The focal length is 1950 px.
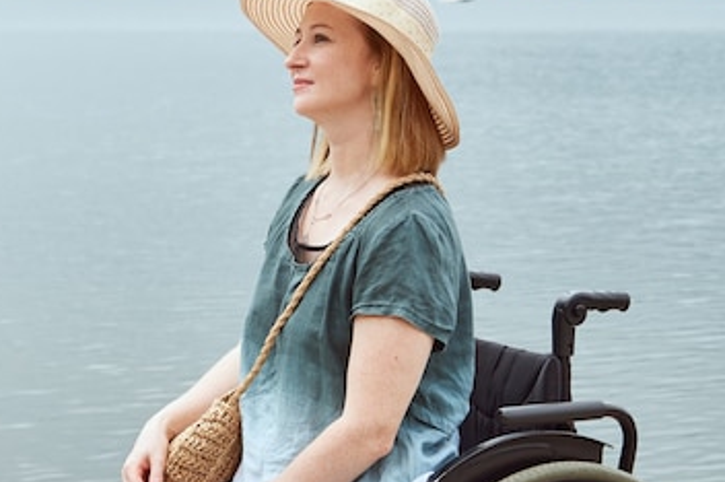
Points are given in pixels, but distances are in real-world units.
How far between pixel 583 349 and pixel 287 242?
7121mm

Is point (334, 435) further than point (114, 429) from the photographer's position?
No

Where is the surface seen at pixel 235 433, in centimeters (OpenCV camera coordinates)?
(-18, 27, 277)

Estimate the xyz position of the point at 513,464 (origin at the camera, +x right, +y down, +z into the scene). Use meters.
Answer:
(0.20, 0.30, 2.63)

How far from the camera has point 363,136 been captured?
2758mm

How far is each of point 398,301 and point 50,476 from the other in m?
5.43

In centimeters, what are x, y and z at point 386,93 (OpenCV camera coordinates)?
(3, -20, 271)

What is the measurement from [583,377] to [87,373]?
2414mm

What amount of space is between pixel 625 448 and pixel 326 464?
502 mm

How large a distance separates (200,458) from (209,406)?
0.17 metres

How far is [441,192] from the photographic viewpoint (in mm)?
2674

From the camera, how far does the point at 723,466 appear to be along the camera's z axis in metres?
7.63

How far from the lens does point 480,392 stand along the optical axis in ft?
9.52

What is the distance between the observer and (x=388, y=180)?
2685mm

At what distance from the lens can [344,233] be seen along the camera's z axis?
2.64 meters

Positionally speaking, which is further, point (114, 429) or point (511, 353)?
point (114, 429)

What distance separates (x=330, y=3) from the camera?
270cm

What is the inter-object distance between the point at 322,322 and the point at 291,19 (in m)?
0.55

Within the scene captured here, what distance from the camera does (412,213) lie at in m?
2.59

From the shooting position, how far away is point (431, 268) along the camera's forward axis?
2557 millimetres

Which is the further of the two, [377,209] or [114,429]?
[114,429]
